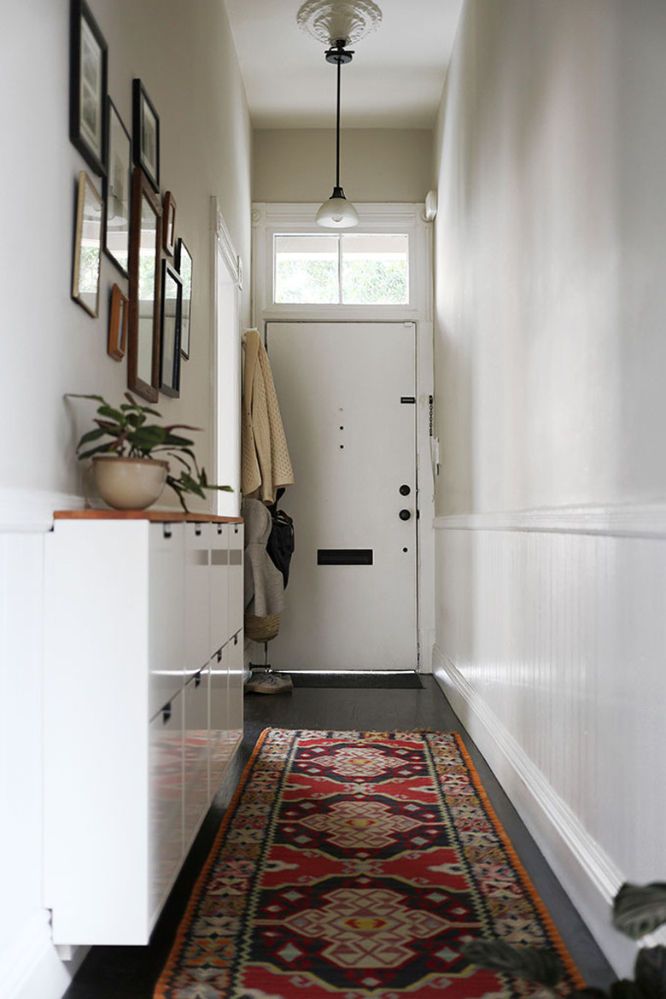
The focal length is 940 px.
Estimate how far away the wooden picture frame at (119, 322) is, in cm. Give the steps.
Edge pixels: (117, 285), (115, 361)
Real size: about 18.6 cm
Size in pixels = sqrt((117 - 115)^2 + (361 - 285)^2) = 76 px
Depth = focal length * real size / size in pixels = 940 * 18.6 / 76 = 230.1 cm
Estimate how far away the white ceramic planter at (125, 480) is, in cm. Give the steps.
Edge pixels: (92, 474), (167, 474)
Real size: about 15.4 cm
Size in pixels = 167 - 92 = 75 px
Depth = focal length * real size / size in pixels = 940 * 15.4 / 75 = 193.0 cm
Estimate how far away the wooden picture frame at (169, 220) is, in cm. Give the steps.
Edge pixels: (169, 191), (168, 257)
Real size: about 20.7 cm
Size in pixels = sqrt((169 - 168)^2 + (257 - 191)^2) = 66 px
Depth = focal length * real size / size in pixels = 940 * 20.7 / 66 = 294.8 cm
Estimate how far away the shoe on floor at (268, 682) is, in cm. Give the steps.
Edge pixels: (244, 685), (293, 684)
Real size: about 24.6 cm
Size in pixels = sqrt((293 - 244)^2 + (685 - 684)^2) = 49 px
Depth = focal length * real size / size in pixels = 940 * 24.6 / 49 = 471.9 cm
